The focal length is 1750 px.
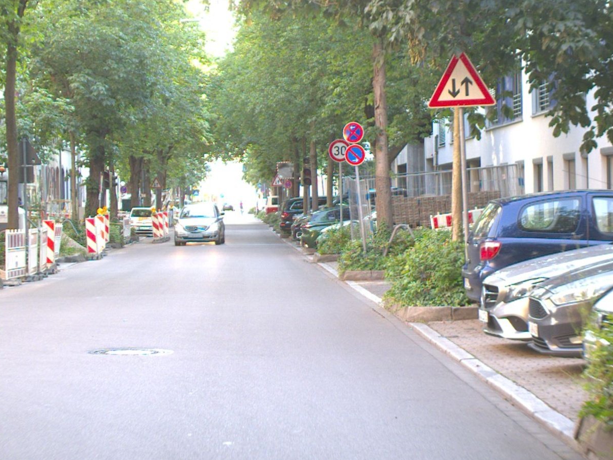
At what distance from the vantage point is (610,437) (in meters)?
10.2

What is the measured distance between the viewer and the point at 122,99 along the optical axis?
5642cm

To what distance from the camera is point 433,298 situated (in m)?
21.7

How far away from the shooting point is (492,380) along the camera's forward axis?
15058mm

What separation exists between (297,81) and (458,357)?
37.8 metres

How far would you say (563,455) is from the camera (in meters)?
10.6

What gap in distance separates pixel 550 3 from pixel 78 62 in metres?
39.5

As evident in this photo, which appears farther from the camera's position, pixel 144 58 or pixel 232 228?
pixel 232 228

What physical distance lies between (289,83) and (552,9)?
33.5m

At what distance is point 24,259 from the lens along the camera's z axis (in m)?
34.9

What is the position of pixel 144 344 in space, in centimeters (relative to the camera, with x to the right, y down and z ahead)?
(-163, 115, 1751)

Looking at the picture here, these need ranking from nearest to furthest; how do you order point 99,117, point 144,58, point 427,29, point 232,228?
point 427,29 → point 144,58 → point 99,117 → point 232,228

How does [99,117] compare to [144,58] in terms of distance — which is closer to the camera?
[144,58]

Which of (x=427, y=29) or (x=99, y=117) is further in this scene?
(x=99, y=117)

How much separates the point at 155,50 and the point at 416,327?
37.6m

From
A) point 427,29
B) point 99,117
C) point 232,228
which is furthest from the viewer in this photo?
point 232,228

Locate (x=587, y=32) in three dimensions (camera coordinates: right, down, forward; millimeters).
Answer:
(3319, -2317, 20755)

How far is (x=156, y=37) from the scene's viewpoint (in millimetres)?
58747

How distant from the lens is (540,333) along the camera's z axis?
589 inches

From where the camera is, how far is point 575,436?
444 inches

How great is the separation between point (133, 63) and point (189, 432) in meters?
46.1

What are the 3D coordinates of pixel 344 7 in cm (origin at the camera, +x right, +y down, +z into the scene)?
(50, -288, 2284)

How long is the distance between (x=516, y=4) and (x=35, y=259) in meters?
17.3
